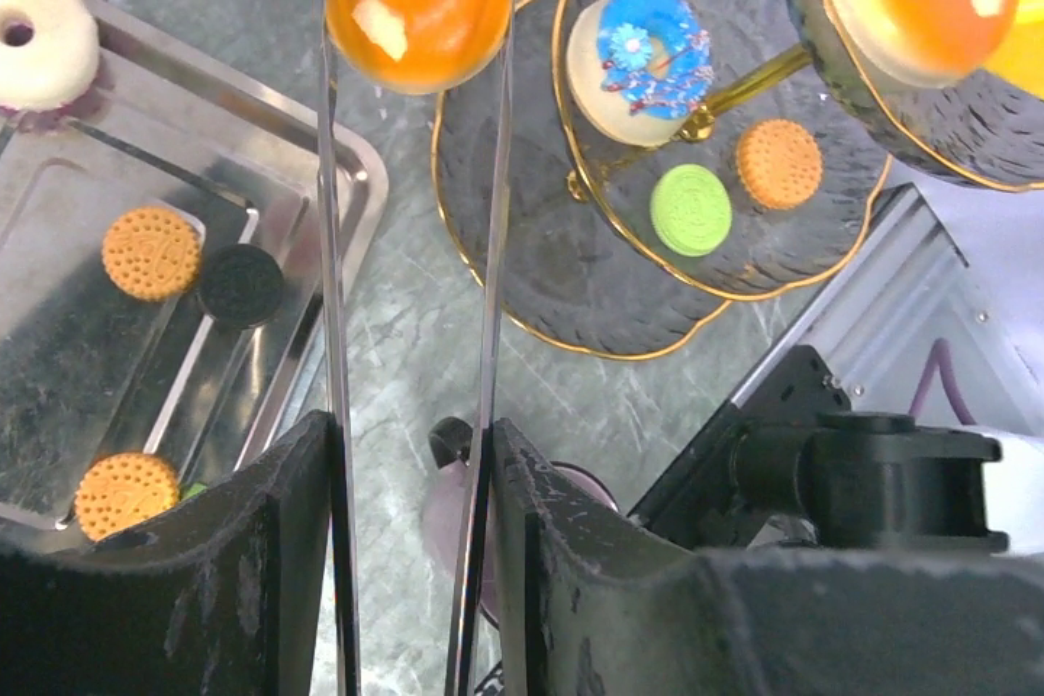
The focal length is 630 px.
1. Compared with the left side of the image, does the right side show less or more of the dotted orange biscuit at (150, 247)?
less
2. To keep the part of the silver tray at (13, 373) in the shot while discarding one half, right or left, which half goes?
right
